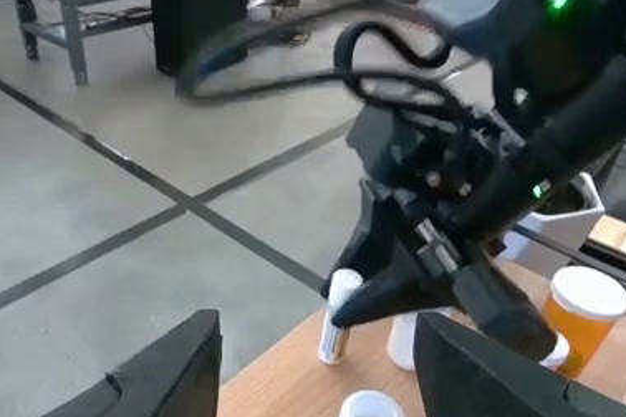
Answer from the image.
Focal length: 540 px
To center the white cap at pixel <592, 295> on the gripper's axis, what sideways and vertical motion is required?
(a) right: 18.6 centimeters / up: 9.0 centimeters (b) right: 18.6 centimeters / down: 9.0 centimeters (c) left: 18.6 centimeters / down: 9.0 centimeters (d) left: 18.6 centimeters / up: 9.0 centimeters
b
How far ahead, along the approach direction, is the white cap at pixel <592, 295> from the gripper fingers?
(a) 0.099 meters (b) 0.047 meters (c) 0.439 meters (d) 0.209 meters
d
